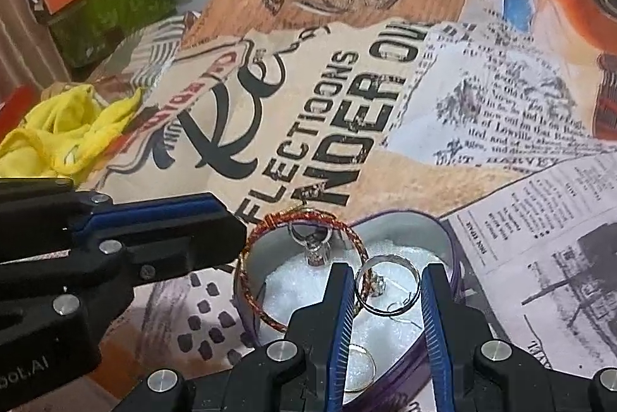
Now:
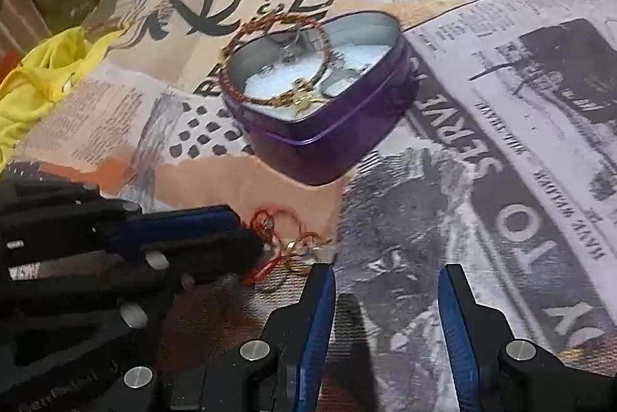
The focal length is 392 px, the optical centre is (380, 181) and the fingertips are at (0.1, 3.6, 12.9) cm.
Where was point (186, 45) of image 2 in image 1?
[194, 181]
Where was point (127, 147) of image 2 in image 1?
[129, 329]
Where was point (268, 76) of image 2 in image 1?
[292, 282]
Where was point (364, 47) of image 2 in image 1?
[409, 258]
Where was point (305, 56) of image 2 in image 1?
[336, 255]
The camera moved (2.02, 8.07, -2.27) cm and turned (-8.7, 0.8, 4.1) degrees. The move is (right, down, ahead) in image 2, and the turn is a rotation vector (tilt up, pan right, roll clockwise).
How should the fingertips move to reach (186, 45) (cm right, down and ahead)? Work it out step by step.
Match in image 1: (194, 181)
Lens distortion: too large to triangulate
Depth by eye ≈ 26.8 cm
Right of the camera ≈ -15.4 cm
Down from the camera ≈ -10.7 cm
Offset = (right, down, depth) − fingertips = (-15.4, -10.7, 26.8) − (0.1, 3.6, 12.9) = (-15.5, -14.3, 13.9) cm
Between the fingers? no
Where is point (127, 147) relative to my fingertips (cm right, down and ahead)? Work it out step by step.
Match in image 1: (129, 329)
Lens distortion: too large to triangulate
Depth by eye ≈ 19.3 cm
Right of the camera ≈ -14.8 cm
Down from the camera ≈ -2.0 cm
Offset = (right, down, depth) − fingertips = (-14.8, -2.0, 19.3) − (0.1, 3.6, 12.9) = (-14.9, -5.6, 6.4) cm
Between the fingers? no
